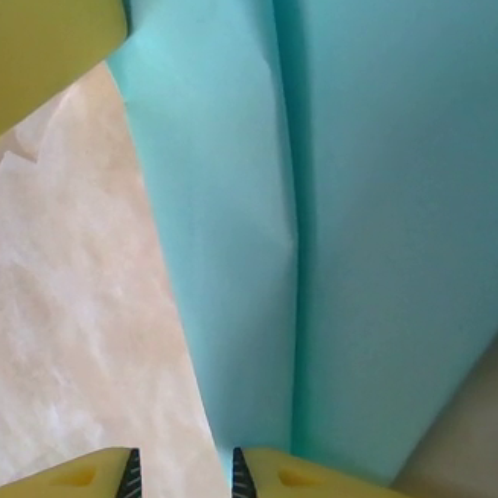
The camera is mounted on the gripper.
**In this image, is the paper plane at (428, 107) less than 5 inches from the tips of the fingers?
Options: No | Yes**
Yes

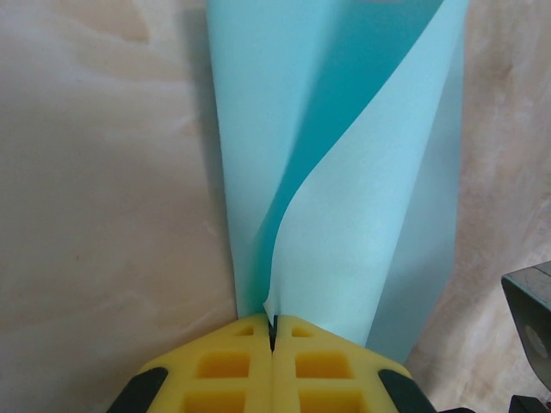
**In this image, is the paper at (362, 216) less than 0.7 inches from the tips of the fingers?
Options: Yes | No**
No

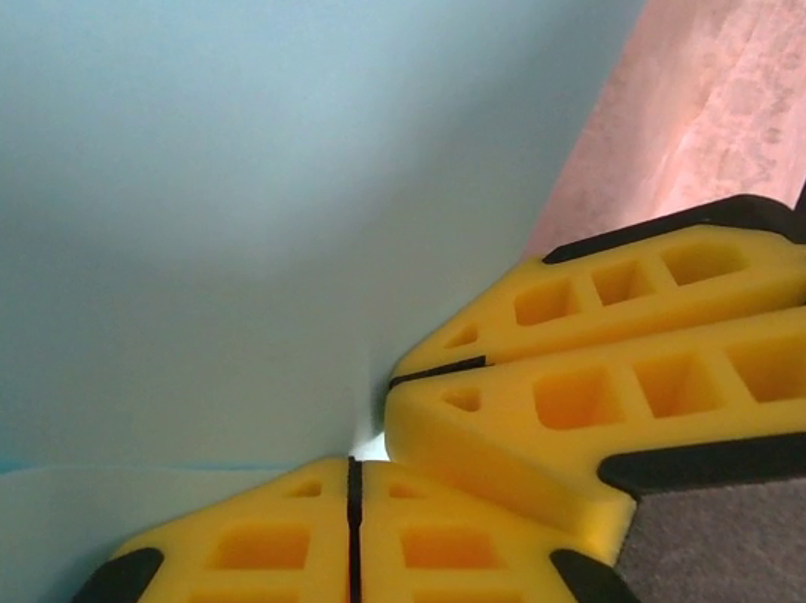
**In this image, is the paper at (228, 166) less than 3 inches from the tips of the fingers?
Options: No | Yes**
Yes

